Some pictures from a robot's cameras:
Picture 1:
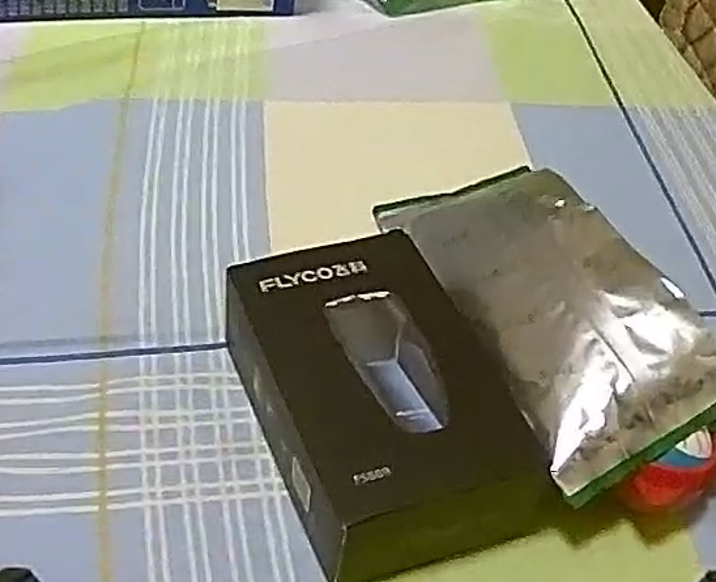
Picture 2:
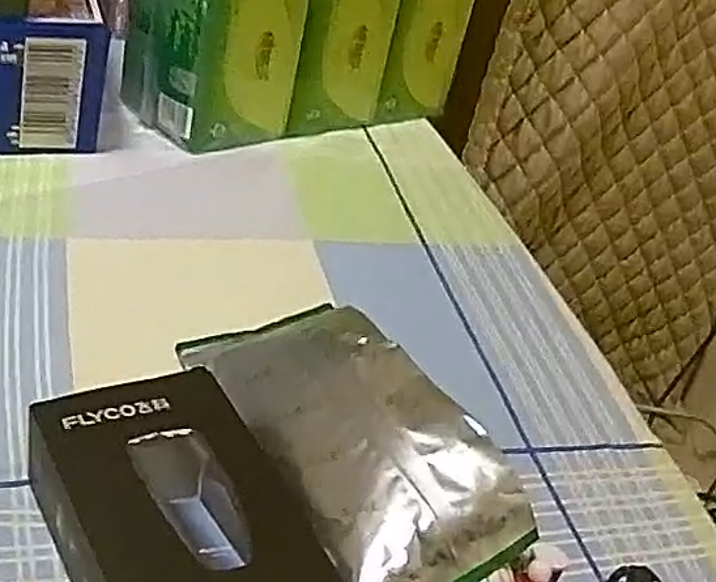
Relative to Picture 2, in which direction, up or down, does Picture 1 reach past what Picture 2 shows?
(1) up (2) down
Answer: (2) down
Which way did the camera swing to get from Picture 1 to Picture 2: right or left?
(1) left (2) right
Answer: (2) right
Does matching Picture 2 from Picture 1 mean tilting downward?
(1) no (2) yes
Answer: (1) no
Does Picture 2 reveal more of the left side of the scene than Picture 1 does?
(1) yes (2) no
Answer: (2) no
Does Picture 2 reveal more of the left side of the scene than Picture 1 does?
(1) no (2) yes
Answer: (1) no
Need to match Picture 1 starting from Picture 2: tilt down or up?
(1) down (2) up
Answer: (1) down
